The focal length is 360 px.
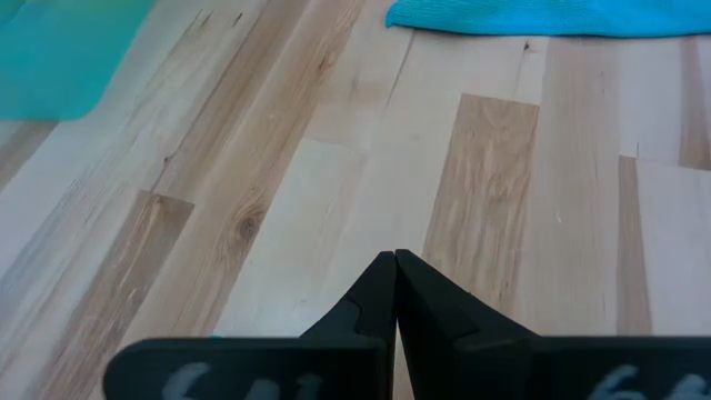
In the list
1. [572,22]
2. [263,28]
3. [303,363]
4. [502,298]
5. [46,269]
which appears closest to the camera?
[303,363]

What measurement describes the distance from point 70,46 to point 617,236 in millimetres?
395

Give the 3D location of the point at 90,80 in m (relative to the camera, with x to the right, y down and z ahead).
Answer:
(-0.193, -0.089, 0.256)

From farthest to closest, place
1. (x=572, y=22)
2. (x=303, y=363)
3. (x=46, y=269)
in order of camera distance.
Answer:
(x=572, y=22), (x=46, y=269), (x=303, y=363)

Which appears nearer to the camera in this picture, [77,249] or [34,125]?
[77,249]

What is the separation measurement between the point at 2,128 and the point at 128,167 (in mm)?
111

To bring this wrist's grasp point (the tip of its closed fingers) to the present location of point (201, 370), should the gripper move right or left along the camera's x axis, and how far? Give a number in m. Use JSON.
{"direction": "left", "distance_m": 0.026}

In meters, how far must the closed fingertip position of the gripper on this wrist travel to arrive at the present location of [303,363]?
0.08

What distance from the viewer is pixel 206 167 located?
0.22 metres

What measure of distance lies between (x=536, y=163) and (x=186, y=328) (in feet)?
0.66

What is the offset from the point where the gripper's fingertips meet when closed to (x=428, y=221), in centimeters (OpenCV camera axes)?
(2.6, -1.0, 7.9)

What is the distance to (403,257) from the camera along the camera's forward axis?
0.326ft

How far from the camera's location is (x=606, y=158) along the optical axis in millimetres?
196

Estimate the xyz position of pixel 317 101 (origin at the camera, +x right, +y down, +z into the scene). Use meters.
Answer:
(-0.027, -0.066, 0.233)

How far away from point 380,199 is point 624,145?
140 millimetres

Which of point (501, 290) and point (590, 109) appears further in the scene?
point (590, 109)

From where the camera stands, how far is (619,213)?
181mm

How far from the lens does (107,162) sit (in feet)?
0.74

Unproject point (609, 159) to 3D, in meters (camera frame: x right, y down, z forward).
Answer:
(0.137, -0.024, 0.195)

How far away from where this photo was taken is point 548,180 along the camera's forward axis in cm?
19.3

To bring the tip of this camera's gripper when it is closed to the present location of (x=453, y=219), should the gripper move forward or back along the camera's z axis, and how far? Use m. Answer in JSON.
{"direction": "forward", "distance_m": 0.078}

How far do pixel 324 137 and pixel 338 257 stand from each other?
7.7 centimetres

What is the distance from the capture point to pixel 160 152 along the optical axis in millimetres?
226

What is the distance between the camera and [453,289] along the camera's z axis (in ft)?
0.25

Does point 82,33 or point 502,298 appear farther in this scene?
point 82,33

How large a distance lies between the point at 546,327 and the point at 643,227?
74mm

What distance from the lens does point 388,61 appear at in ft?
0.80
